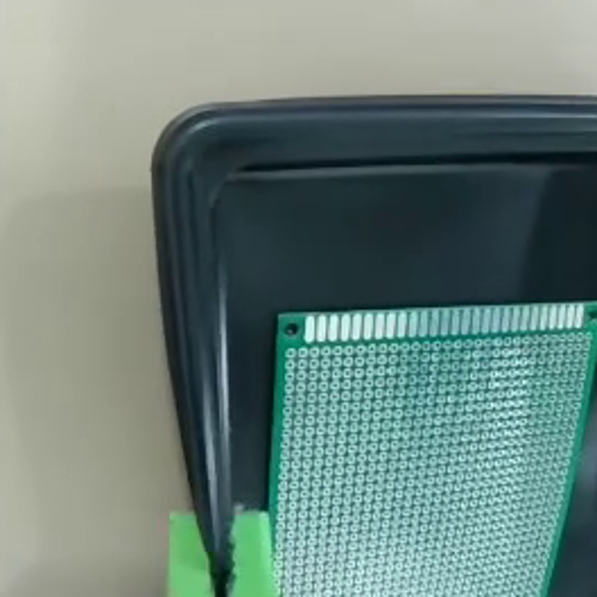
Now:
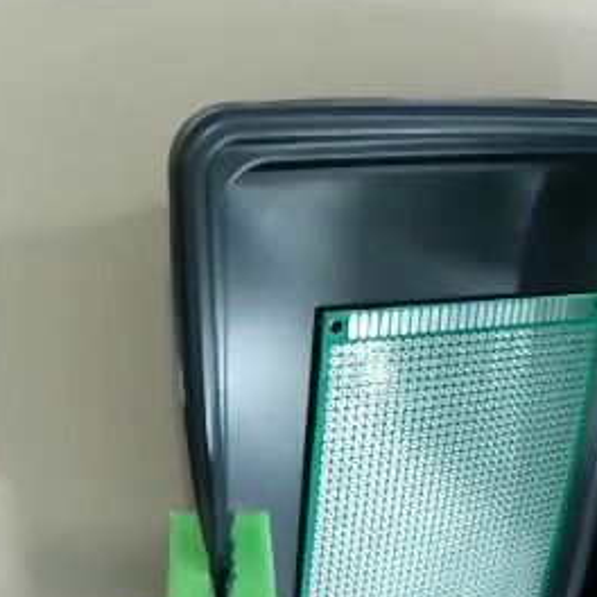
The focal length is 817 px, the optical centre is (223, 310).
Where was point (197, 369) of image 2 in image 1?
moved
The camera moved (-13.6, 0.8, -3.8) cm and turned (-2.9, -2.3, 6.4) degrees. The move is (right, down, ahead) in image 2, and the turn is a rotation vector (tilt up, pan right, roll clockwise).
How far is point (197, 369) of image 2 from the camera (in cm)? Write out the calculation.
Same point in image 1: it moved, so can't triangulate
Depth: about 12.0 cm
